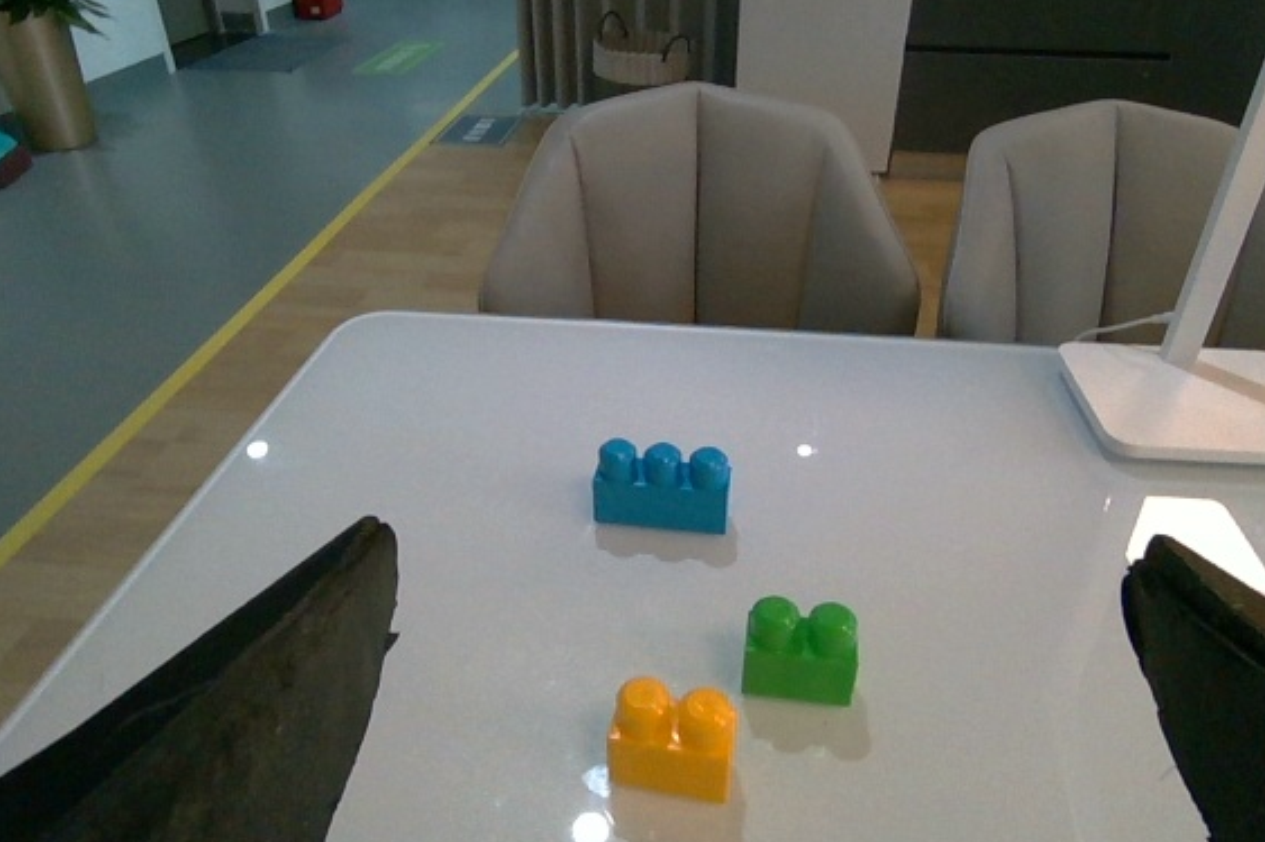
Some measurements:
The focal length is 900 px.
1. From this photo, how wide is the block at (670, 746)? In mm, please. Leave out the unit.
63
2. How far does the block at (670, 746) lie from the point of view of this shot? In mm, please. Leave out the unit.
447
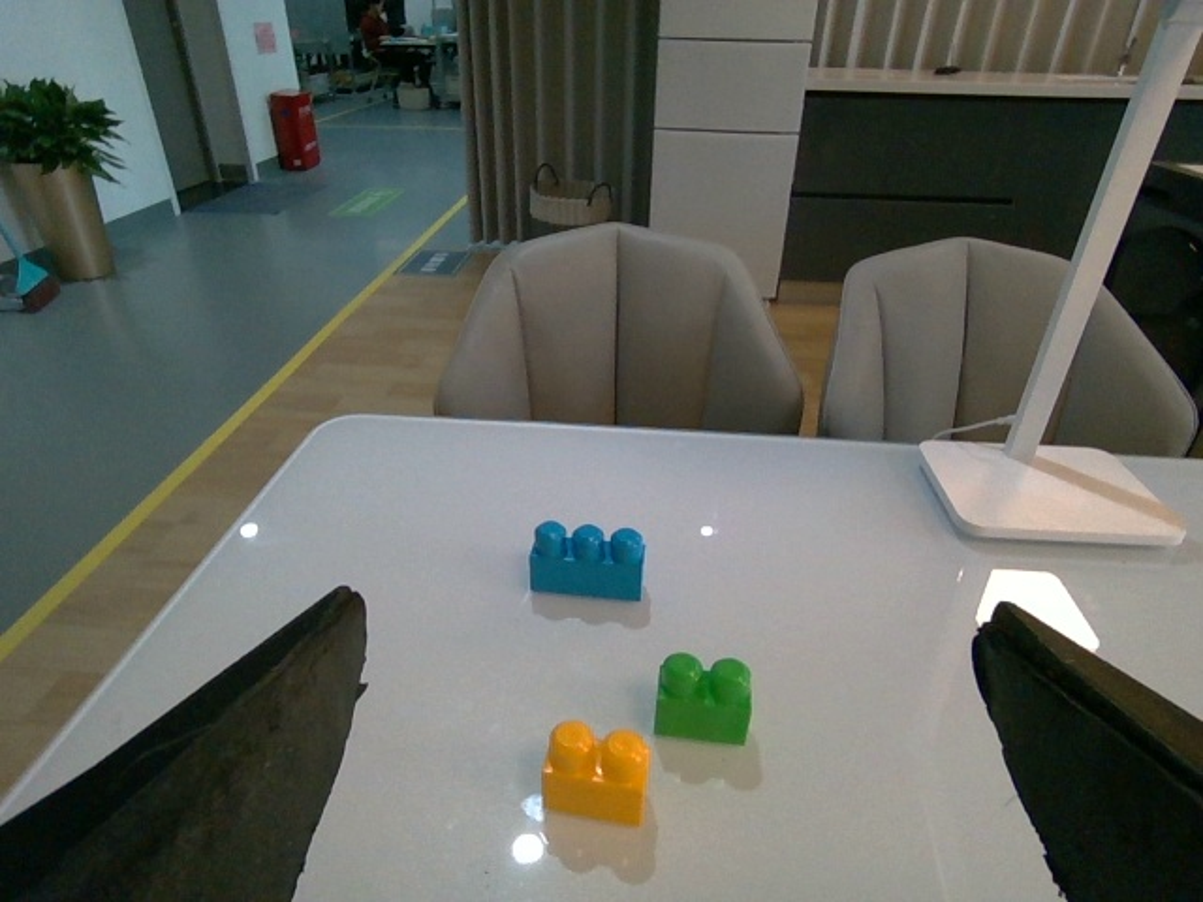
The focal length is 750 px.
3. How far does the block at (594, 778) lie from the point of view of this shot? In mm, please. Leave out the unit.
447
